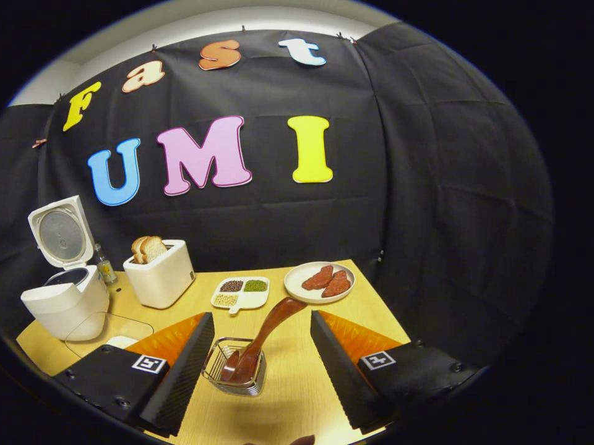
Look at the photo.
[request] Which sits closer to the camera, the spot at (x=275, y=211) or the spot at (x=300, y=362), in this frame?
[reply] the spot at (x=300, y=362)
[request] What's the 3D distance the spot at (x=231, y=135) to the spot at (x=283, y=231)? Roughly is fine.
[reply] about 46 centimeters
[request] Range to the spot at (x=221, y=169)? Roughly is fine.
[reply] about 67 centimeters
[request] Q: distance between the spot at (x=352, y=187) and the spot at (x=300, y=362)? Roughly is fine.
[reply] about 69 centimeters
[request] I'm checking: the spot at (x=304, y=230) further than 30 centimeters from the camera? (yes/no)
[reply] yes
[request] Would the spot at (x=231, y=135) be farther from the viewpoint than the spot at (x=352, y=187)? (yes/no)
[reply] no
